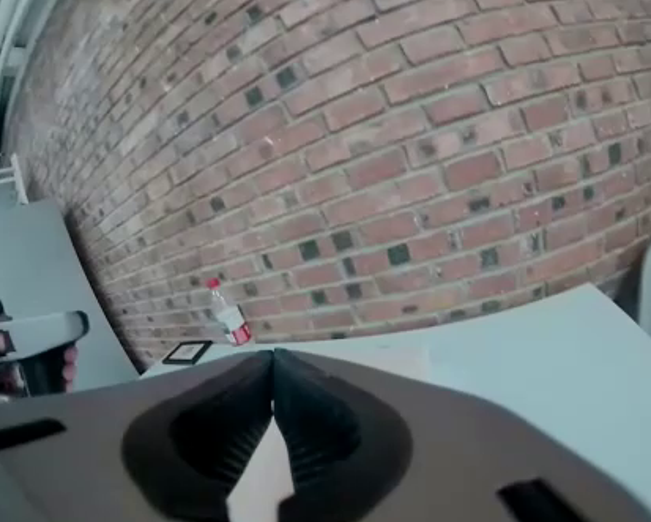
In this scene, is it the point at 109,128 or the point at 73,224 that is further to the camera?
the point at 73,224

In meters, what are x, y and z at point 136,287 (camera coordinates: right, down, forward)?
(-0.715, 0.121, 0.733)

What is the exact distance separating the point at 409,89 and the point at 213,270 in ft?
2.05

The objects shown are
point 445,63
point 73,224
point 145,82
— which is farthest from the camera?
point 73,224

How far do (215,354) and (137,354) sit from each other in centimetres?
67.4

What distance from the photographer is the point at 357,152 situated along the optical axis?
43.0cm

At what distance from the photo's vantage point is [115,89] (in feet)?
1.44

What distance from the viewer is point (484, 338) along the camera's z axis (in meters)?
0.43

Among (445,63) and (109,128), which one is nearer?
(445,63)

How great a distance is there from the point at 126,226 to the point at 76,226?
464 mm

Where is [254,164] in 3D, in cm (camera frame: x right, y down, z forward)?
(-15.0, -21.0, 47.3)

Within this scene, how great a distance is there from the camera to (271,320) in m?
0.63

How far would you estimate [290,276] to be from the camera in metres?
0.56

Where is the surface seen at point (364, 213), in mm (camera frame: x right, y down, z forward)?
(80, -93, 473)

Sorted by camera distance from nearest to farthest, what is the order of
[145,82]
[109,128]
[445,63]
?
[445,63], [145,82], [109,128]

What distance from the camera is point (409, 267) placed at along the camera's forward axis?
0.50 metres

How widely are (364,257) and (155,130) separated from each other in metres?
0.64

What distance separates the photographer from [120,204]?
0.60 metres

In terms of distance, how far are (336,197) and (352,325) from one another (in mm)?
304

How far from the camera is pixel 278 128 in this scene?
1.427 feet

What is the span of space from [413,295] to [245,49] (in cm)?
64.3

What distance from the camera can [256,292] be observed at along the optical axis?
0.60 m

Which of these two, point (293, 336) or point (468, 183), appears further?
point (293, 336)
